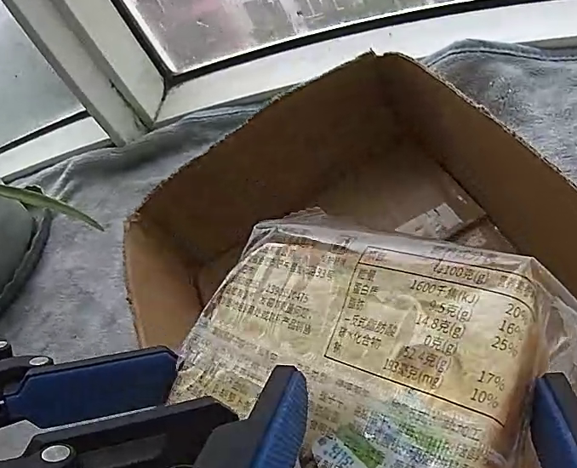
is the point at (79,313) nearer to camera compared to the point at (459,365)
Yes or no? No.
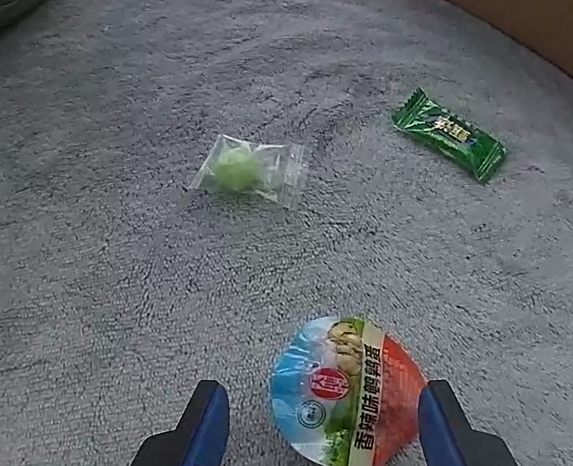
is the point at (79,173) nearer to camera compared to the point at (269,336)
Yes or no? No.
